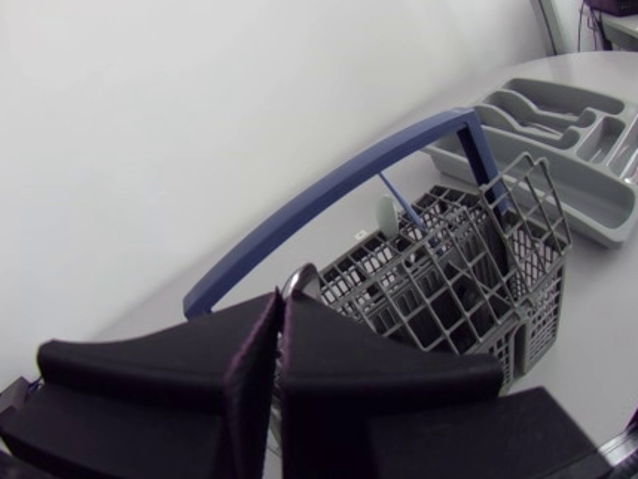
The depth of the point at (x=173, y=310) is 59 cm.
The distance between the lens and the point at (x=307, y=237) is 57 cm.
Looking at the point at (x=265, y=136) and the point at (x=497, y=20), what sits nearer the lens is the point at (x=265, y=136).
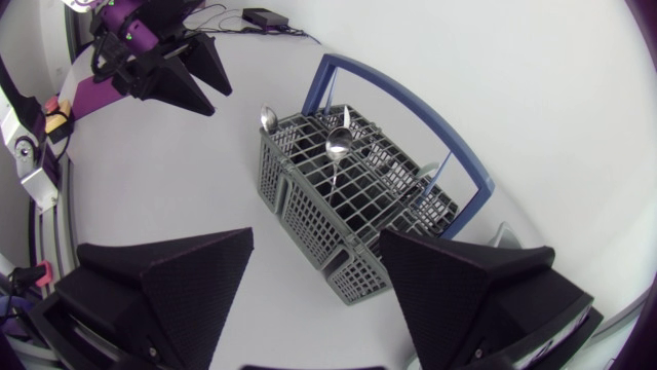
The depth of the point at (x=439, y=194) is 25 cm.
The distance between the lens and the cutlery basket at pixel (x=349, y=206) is 22 cm.
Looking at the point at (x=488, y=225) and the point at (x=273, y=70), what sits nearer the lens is the point at (x=488, y=225).
